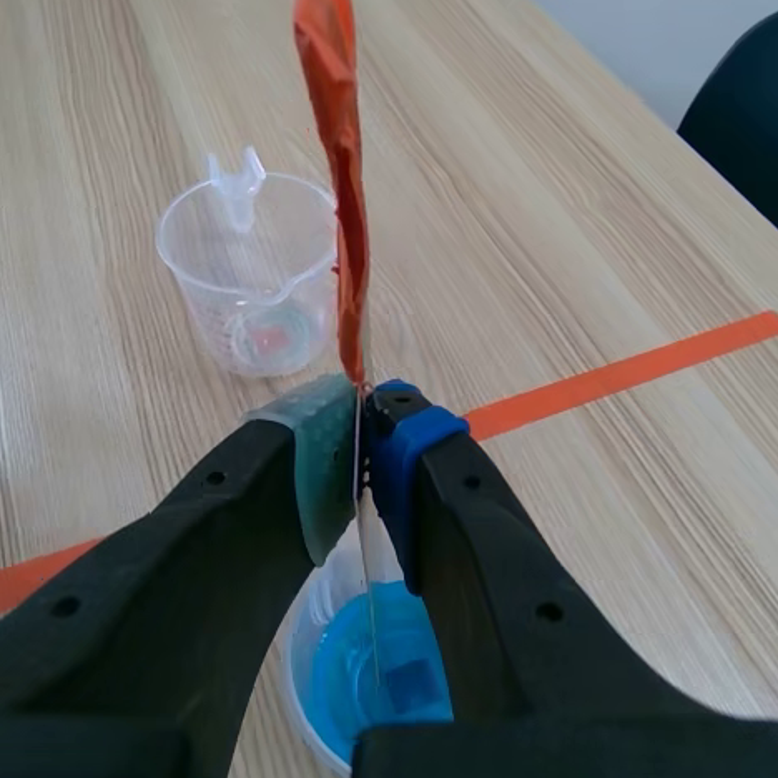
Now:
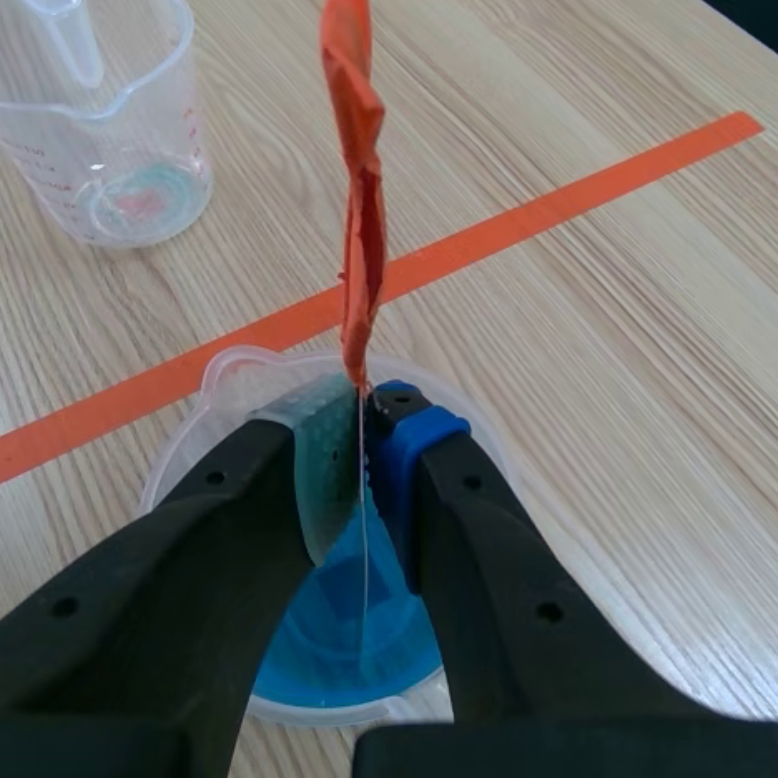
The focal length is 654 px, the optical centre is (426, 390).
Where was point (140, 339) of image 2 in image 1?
hidden
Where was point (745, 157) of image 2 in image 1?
[771, 353]
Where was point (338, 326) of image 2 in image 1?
hidden
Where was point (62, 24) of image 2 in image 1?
[236, 201]
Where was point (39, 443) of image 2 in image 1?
hidden
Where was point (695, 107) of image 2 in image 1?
[733, 302]
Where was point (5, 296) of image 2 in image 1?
[160, 403]
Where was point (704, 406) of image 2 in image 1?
[708, 573]
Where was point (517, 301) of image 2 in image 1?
[564, 461]
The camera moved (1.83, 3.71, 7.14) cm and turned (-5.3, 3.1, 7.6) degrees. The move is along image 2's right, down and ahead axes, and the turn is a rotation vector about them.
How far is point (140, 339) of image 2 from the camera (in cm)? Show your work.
In image 1: hidden, so can't triangulate
Depth ≈ 28.2 cm
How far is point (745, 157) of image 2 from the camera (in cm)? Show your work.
In image 1: (771, 353)
Lens distortion: small
Corrected for the turn = (771, 353) rotated by (5.3, -3.1, -7.6) degrees = (719, 251)
Parallax in y = 251 − 157 = 94 px
Pixels from centre = 251 − 390 = -139 px
Depth = (focal length × move down − pixels from centre × move ahead) / parallax = (654 × 3.71 − (-139) × 7.14) / 94 = (2426.34 − (-992.46)) / 94 = 3418.8 / 94 = 36.4 cm
